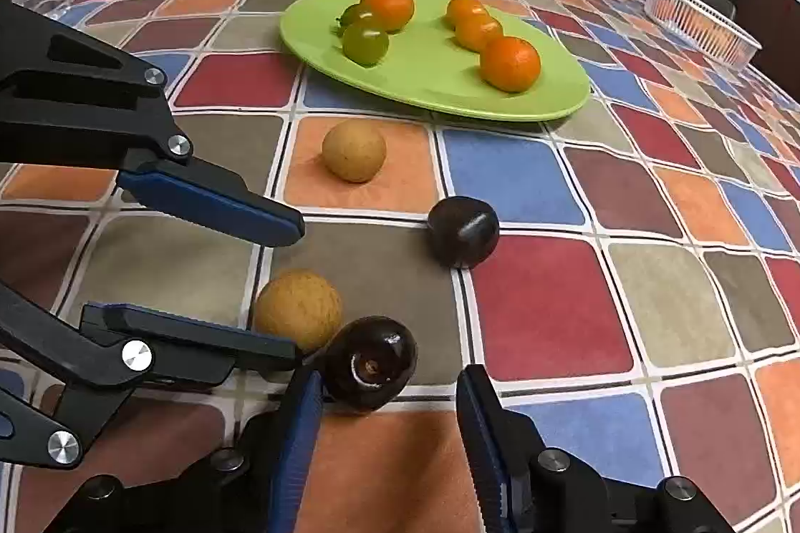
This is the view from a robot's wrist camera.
Input: If the fingers spread to 67 mm, is the glossy dark plum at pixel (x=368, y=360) too wide for them? Answer in JSON.
Output: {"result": false}
Input: From the camera's view, does the white basket at pixel (x=678, y=11) sit to the right or to the left of the green plate at pixel (x=424, y=69)? Answer in JSON.
Output: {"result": "right"}
Input: Tell me whether the glossy dark plum needs to go down or up in the image to reach the green plate at pixel (x=424, y=69). Answer in JSON.
Output: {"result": "up"}
Input: Horizontally in the photo, is the path from the glossy dark plum to the white basket at pixel (x=678, y=11) to the right or to the left? Answer in JSON.
Output: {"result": "right"}
Input: Toward the white basket at pixel (x=678, y=11), does the glossy dark plum need to move up or down in the image? Answer in JSON.
Output: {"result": "up"}
